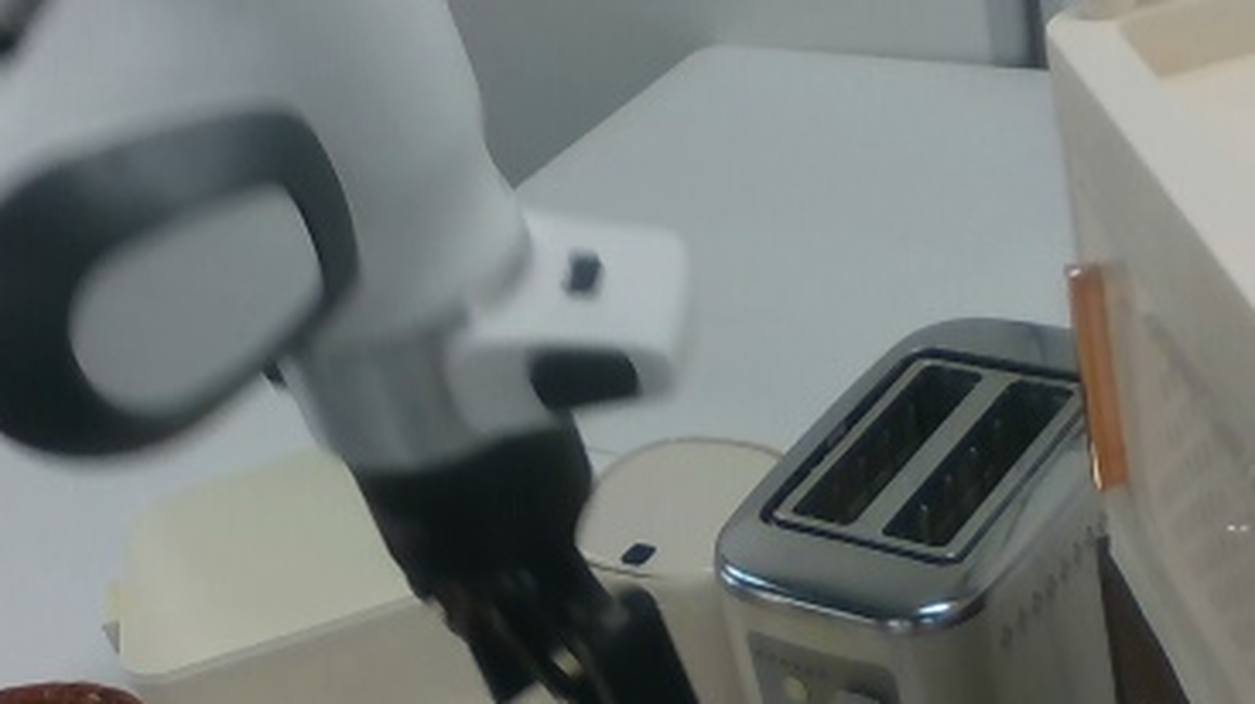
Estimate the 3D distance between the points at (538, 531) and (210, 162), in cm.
18.1
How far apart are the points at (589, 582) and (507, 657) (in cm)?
11.6
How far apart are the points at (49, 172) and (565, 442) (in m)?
0.201
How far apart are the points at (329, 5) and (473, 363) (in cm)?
11.6
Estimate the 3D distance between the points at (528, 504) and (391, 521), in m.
0.045
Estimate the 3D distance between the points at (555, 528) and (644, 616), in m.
0.040
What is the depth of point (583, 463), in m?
0.675
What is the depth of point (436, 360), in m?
0.608
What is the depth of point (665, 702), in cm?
69.7
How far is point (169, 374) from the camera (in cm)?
53.9
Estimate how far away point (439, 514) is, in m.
0.648
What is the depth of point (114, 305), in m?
0.524
